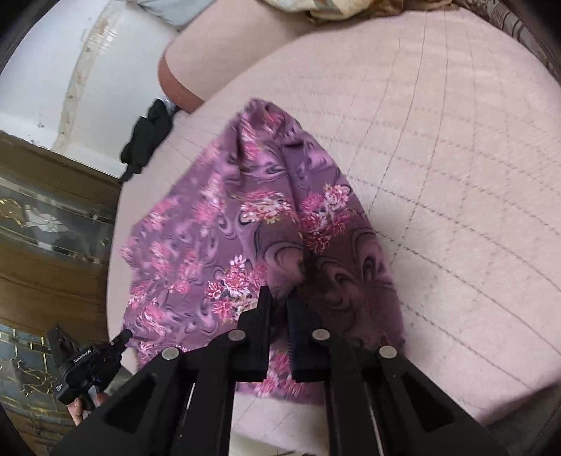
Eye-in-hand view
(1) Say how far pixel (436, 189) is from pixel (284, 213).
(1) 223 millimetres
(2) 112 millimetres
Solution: (2) 112 millimetres
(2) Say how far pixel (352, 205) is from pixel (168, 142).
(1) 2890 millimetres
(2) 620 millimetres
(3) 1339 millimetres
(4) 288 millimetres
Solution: (2) 620 millimetres
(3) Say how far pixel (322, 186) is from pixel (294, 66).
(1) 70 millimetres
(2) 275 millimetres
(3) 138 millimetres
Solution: (2) 275 millimetres
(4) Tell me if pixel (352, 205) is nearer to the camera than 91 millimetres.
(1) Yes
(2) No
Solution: (2) No
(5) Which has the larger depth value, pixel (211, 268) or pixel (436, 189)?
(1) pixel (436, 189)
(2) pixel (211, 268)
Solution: (2) pixel (211, 268)
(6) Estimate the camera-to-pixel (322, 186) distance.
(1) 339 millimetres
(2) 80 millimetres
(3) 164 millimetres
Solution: (3) 164 millimetres
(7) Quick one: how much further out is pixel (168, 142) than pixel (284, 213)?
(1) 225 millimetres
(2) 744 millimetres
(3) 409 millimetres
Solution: (3) 409 millimetres
